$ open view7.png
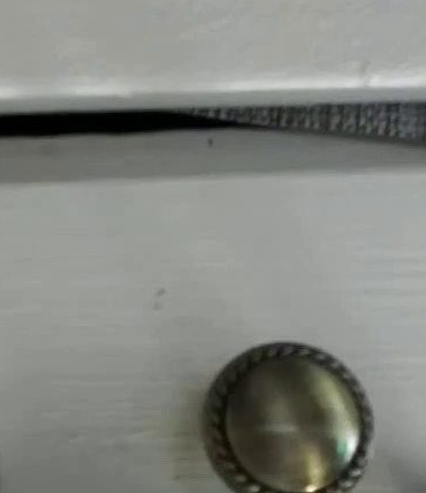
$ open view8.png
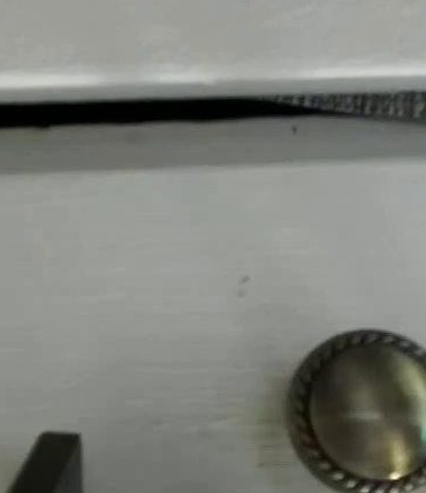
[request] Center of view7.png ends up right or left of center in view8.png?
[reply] right
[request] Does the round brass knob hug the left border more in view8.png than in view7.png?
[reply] no
